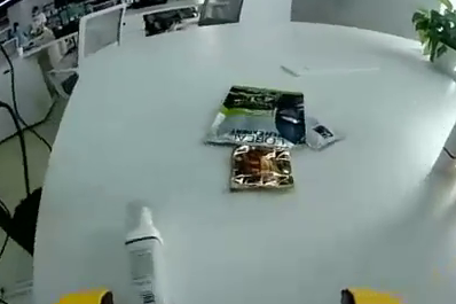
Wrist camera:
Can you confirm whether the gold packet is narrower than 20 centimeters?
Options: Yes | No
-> Yes
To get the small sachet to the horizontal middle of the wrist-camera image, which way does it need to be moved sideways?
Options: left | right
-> left
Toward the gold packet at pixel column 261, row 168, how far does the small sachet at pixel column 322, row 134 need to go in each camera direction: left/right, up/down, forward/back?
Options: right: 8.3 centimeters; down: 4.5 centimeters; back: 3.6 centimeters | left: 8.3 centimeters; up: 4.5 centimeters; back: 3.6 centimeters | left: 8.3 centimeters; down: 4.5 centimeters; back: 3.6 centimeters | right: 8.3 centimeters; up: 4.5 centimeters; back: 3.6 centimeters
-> left: 8.3 centimeters; down: 4.5 centimeters; back: 3.6 centimeters
